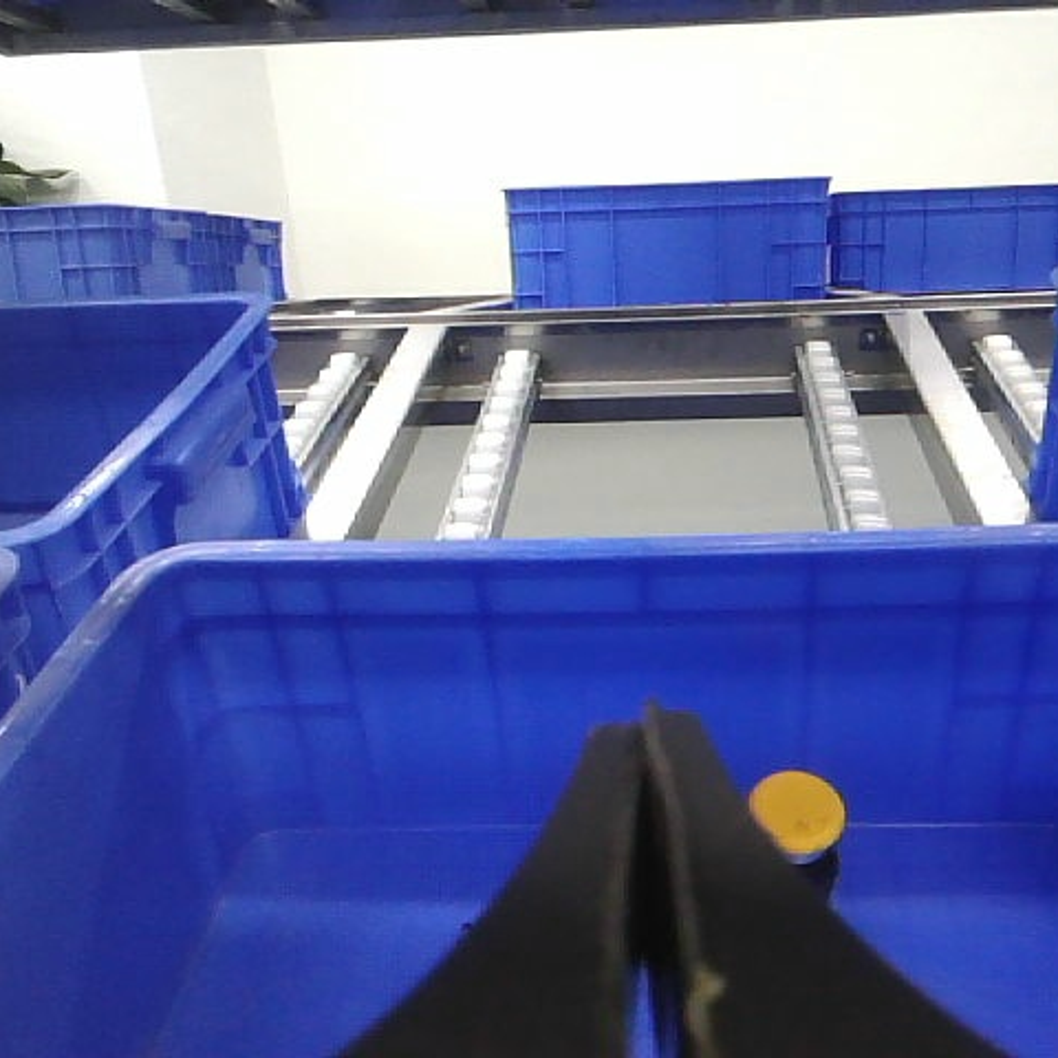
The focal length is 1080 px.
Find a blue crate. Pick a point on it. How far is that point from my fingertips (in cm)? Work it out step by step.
Where the fingertips would meet: at (651, 801), depth ≈ 11.7 cm
Blue crate: at (741, 241), depth ≈ 146.3 cm
Ahead = object depth − fingertip depth = 146.3 − 11.7 = 134.6 cm
Right of the fingertips ≈ 15.6 cm
Down from the fingertips ≈ -38.5 cm
Total distance = √(ahead² + right² + down²) = √(134.6² + 15.6² + (-38.5)²) = 140.9 cm
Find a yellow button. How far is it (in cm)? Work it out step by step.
Position in the image: (794, 805)
Edges: (766, 779), (832, 844)
Size in the image = √((832 − 766)² + (844 − 779)²) = 93 px
Actual size ≈ 3.7 cm
Depth = focal length × actual size / size in the image = 1080 × 3.7 / 93 = 43.0 cm
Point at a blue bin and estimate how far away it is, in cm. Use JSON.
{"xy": [289, 754], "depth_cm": 51.0}
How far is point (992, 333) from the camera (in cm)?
108.5
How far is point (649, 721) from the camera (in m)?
0.11
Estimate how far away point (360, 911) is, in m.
0.49
